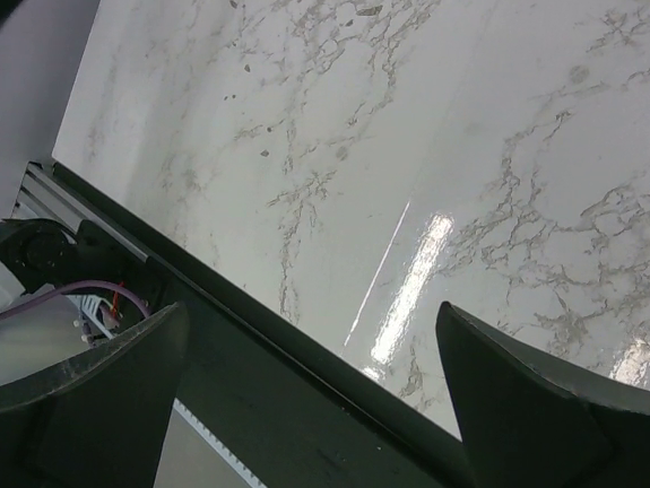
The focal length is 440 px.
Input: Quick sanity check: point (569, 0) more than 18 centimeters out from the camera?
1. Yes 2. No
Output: 1.
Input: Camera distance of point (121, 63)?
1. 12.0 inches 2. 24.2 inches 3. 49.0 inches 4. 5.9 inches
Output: 2.
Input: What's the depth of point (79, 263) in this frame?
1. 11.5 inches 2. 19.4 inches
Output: 2.
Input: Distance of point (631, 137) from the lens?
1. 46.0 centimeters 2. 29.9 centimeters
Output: 2.
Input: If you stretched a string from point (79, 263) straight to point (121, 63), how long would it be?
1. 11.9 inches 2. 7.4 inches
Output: 1.
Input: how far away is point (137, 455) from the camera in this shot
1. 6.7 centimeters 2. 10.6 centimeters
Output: 2.
